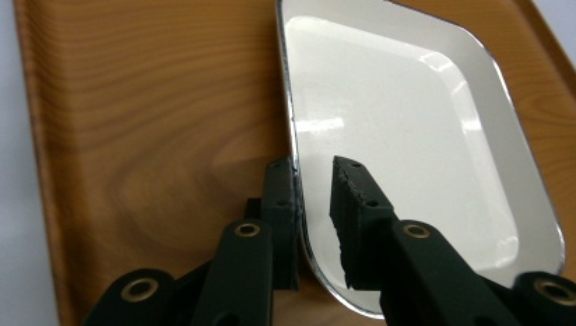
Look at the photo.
Does the spot at (x=443, y=80) appear closer to the camera than the spot at (x=104, y=232) in this picture? Answer: no
Estimate the distance from the camera to the spot at (x=95, y=253). (Unit: cm) Answer: 9.2
Estimate the distance from the camera to the spot at (x=30, y=276). (Unit: cm) Answer: 8.7
Depth reading at the spot at (x=171, y=213) in cm? Answer: 10.6
Tell me how far into the scene the spot at (x=421, y=23) sits, measured from the camera. (Unit: cm) Answer: 18.1
Can you tell how far the spot at (x=0, y=147) is from the camera in cm? Answer: 9.3
